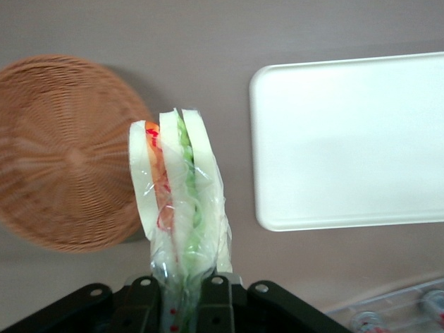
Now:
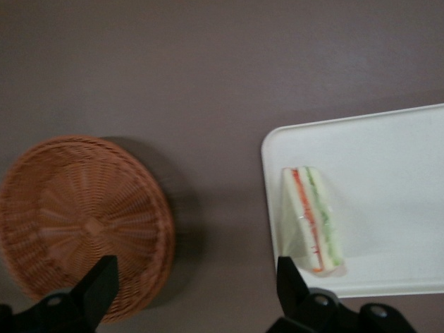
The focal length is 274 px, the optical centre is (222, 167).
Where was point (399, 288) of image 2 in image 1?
[361, 220]
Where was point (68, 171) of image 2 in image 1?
[49, 98]
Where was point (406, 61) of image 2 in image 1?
[389, 10]
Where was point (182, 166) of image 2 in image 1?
[171, 100]
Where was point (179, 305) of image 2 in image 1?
hidden
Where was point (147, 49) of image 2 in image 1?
out of view
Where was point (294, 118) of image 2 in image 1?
[284, 59]
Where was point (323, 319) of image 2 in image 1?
on the gripper
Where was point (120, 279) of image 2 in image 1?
[103, 212]
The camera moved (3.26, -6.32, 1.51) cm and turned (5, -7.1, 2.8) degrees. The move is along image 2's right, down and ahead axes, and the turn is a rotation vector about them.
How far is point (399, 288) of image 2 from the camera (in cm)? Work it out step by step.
Match in image 1: (361, 220)
Lens distortion: small
Corrected for the turn = (361, 220) rotated by (-5, 7.1, -2.8) degrees = (414, 242)
Parallax in y = 242 − 288 = -46 px
Pixels from centre = 242 − 167 = 75 px
Depth = (focal length × move down − pixels from centre × move ahead) / parallax = (274 × (-6.32) − 75 × 1.51) / (-46) = (-1731.68 − 113.25) / (-46) = -1844.93 / (-46) = 40.1 cm
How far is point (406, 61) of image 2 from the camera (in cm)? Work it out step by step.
Match in image 1: (389, 10)
Lens distortion: small
Corrected for the turn = (389, 10) rotated by (-5, 7.1, -2.8) degrees = (422, 20)
Parallax in y = 20 − 61 = -41 px
Pixels from centre = 20 − 167 = -147 px
Depth = (focal length × move down − pixels from centre × move ahead) / parallax = (274 × (-6.32) − (-147) × 1.51) / (-41) = (-1731.68 − (-221.97)) / (-41) = -1509.71 / (-41) = 36.8 cm
